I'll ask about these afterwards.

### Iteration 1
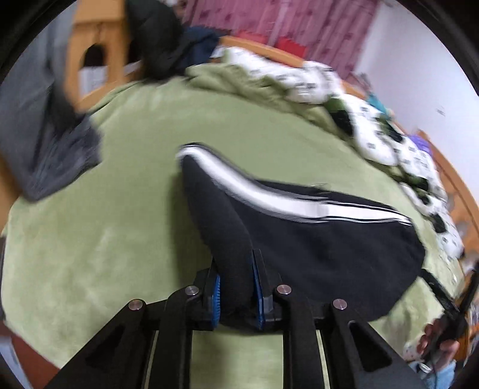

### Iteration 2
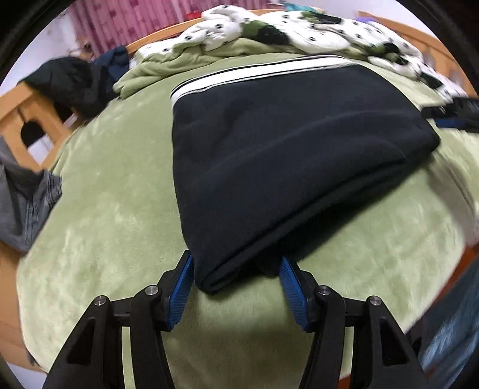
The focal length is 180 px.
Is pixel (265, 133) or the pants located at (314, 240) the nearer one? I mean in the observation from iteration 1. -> the pants located at (314, 240)
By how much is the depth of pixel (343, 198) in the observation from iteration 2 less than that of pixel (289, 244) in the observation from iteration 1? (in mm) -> 141 millimeters
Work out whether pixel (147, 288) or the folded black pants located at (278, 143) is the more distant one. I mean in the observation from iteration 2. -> the folded black pants located at (278, 143)
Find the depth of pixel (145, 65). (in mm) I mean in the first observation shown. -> ~553 millimeters
